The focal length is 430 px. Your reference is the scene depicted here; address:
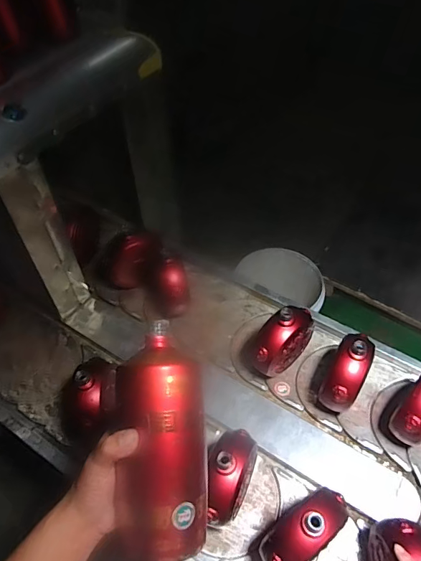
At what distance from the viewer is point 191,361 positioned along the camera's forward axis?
40.4 centimetres

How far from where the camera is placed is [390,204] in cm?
173.5

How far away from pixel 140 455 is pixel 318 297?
1110 mm

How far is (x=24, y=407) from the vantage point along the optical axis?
0.795m

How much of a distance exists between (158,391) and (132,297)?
0.600m

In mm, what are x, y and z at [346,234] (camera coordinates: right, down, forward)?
(573, -191, 1785)

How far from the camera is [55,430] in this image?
768mm

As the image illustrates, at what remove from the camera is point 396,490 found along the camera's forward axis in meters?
0.677

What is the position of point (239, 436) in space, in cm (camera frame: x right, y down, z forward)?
(4.6, 24.3, 65.1)

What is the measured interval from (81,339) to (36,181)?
1.129 ft

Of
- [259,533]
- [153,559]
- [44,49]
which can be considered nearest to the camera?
[153,559]

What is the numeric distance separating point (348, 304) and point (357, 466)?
1.094 metres

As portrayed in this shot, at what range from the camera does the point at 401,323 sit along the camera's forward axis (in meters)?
1.649

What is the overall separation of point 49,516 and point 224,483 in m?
0.276

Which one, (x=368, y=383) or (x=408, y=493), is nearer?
(x=408, y=493)

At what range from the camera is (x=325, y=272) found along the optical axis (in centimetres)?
177.0

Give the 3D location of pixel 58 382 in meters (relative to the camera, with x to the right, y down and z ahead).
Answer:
(-0.301, 0.203, 0.849)

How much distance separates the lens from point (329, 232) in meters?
1.822

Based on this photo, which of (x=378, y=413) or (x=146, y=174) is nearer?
(x=378, y=413)

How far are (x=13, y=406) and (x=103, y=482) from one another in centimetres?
50.1

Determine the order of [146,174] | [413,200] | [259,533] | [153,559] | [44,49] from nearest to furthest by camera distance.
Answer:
[153,559] → [259,533] → [44,49] → [146,174] → [413,200]

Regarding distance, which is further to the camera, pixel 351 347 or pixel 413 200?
pixel 413 200

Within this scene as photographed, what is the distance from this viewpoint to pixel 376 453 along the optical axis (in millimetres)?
730
